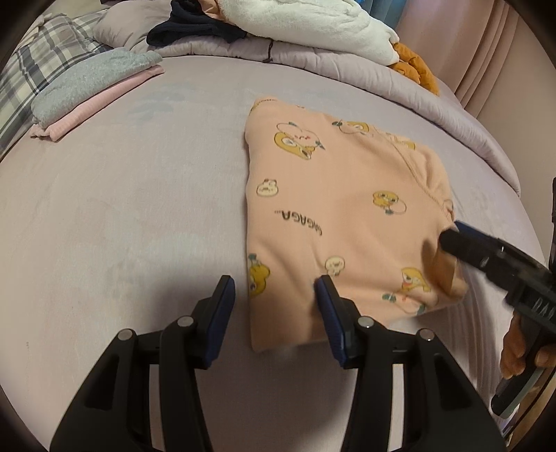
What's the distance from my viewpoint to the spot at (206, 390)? About 3.4 inches
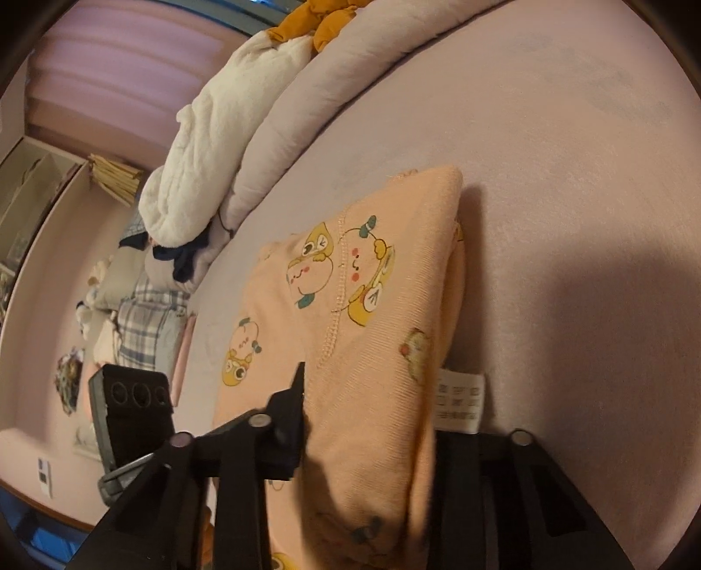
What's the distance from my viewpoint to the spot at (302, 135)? About 12.0 inches
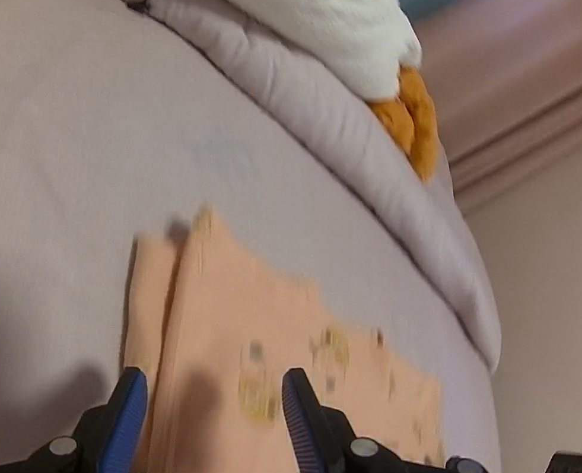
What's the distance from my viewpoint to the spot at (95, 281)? About 6.0 inches
